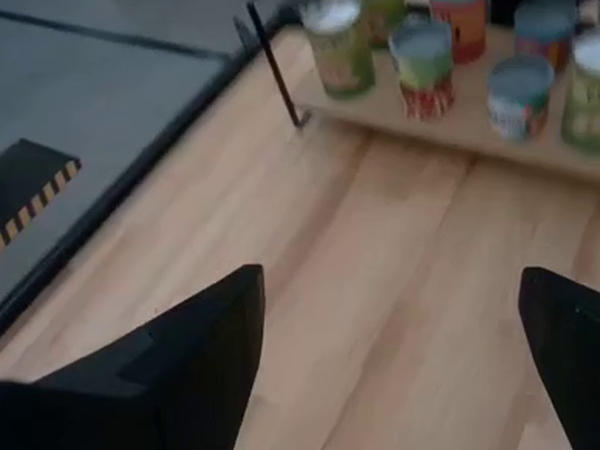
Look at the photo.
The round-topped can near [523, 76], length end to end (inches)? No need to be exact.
about 3 in
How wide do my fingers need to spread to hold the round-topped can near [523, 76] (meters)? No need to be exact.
about 0.06 m
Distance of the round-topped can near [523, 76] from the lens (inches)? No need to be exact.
about 19 in
